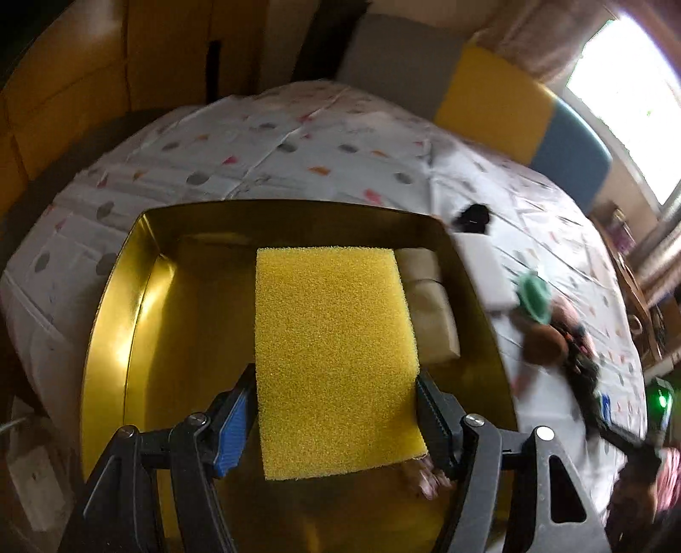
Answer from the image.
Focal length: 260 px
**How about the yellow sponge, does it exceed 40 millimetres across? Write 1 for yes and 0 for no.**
1

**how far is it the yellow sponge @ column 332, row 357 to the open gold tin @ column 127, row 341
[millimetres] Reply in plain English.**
Close to 169 millimetres.

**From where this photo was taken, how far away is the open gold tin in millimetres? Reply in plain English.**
Roughly 156 millimetres.

